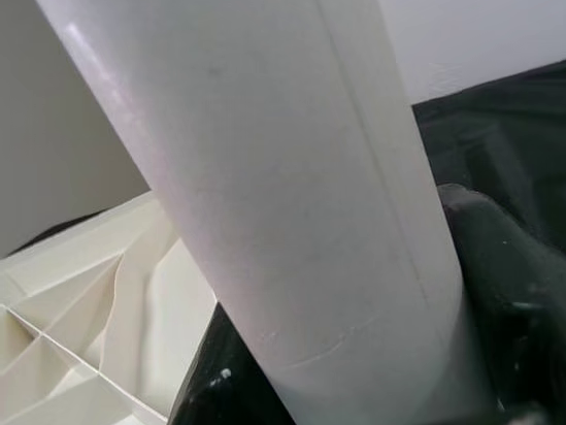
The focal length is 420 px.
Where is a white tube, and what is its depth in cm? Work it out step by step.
Pixel: (245, 85)
Opposite edges: (178, 229), (402, 92)
Apparent span = √((402 - 178)² + (229 - 92)²) = 263 px
Real span ≈ 4.0 cm
Depth = focal length × real span / apparent span = 420 × 4.0 / 263 = 6.4 cm
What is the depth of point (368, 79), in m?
0.07
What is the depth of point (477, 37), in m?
0.63
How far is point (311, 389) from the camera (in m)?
0.06
